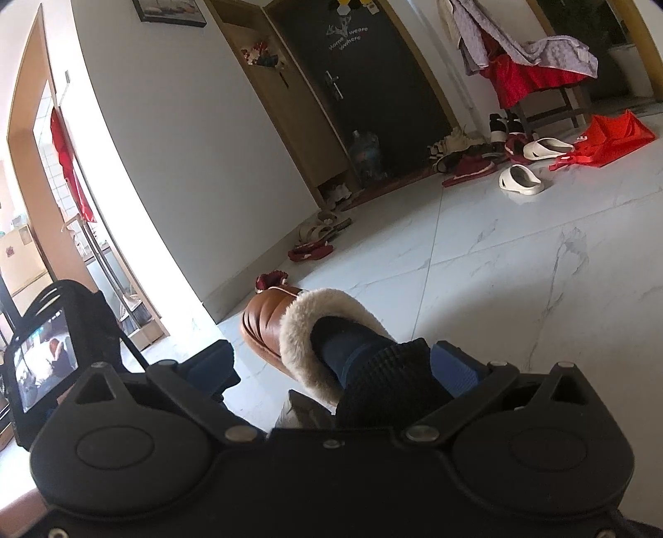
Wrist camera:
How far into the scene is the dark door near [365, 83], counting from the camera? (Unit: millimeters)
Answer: 2318 mm
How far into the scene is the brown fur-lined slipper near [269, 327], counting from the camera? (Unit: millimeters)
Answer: 396 mm
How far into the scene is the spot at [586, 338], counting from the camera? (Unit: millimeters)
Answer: 263 mm
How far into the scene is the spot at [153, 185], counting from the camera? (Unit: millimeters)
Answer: 988 mm
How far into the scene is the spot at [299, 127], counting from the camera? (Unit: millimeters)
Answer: 1989 mm
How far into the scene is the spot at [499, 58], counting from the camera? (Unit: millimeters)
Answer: 885 mm
